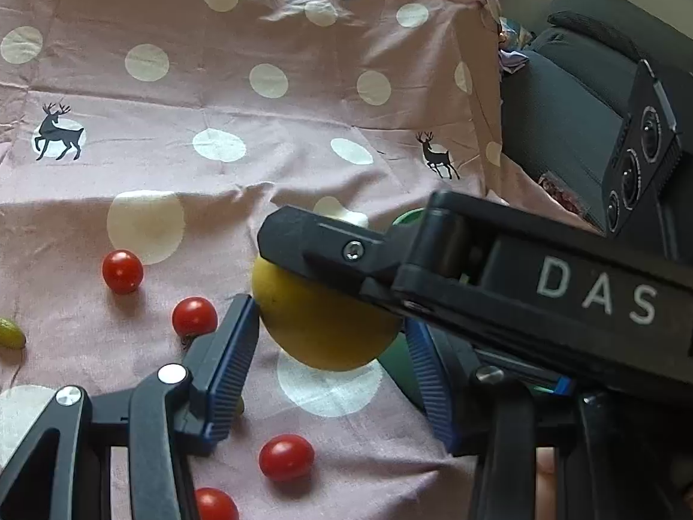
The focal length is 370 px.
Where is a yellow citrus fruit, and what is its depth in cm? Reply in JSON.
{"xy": [331, 331], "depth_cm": 10.6}
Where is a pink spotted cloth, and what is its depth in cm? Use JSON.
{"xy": [222, 96], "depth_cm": 50.5}
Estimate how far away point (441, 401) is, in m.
0.075
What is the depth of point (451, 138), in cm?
67.3
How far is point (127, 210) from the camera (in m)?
0.264
